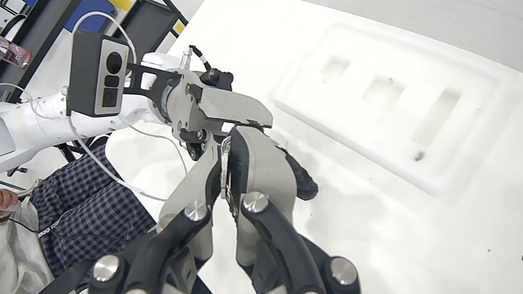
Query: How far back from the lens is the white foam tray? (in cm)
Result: 36.3 cm.
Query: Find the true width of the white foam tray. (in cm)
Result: My estimate is 30.2 cm.
